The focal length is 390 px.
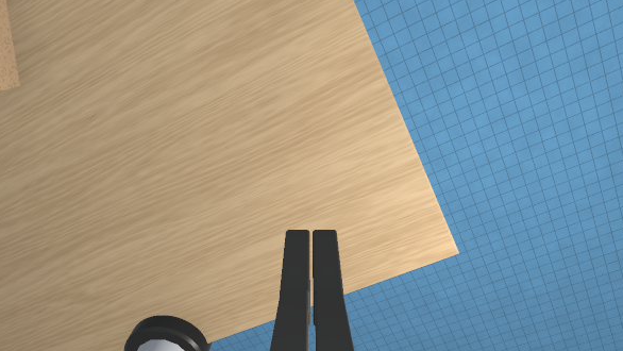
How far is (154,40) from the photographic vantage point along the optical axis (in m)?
0.318

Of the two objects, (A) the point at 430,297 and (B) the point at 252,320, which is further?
(A) the point at 430,297

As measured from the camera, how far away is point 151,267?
408 mm

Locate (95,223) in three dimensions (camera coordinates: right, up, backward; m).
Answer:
(-0.216, -0.048, -0.390)

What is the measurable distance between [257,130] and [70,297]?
0.951ft

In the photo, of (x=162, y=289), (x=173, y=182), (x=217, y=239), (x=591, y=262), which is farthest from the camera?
(x=591, y=262)

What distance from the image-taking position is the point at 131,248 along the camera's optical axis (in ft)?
1.312

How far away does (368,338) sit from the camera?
51.08 inches

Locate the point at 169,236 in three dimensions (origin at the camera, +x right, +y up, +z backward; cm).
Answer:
(-14.2, -6.1, -39.3)

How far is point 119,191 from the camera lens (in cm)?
37.4

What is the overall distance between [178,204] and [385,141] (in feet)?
0.671

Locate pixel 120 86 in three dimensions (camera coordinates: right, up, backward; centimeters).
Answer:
(-16.4, 7.6, -33.4)

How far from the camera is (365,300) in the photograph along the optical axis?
48.66 inches

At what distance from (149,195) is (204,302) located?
0.134 m

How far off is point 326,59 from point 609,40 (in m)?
0.924

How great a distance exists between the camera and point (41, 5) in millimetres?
310

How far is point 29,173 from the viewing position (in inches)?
14.57

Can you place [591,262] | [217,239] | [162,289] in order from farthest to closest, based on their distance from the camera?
[591,262], [162,289], [217,239]

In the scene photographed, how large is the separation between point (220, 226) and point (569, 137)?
3.214 feet

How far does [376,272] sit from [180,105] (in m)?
0.248

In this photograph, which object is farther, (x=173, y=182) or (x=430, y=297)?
(x=430, y=297)

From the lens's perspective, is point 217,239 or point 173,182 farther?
point 217,239

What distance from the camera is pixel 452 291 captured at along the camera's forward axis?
121.1 centimetres
